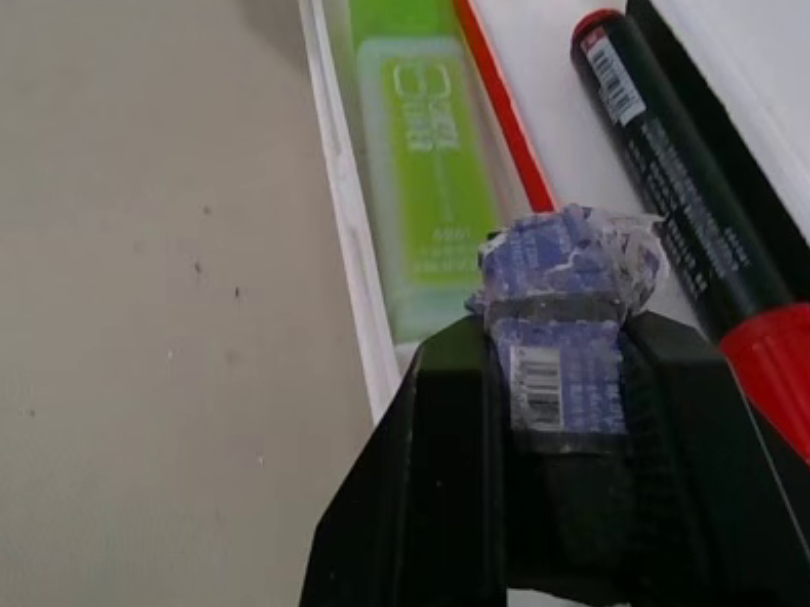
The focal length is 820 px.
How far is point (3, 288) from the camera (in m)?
0.157
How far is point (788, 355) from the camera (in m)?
0.143
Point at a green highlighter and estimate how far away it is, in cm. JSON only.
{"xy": [433, 199], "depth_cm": 15.6}
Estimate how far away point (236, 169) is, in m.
0.186
